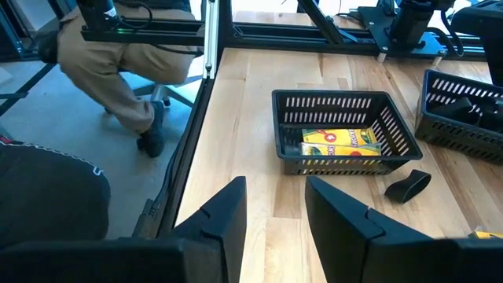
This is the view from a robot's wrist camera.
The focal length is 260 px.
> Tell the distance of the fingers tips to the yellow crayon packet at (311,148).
Approx. 200 mm.
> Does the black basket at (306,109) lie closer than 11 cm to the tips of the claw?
No.
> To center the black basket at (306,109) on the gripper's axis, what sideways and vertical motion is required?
56 mm right / 26 mm down.
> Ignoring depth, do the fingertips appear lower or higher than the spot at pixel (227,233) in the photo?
Higher.
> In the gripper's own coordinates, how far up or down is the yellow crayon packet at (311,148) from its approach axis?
59 mm down.
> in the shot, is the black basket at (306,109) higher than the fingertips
Yes.
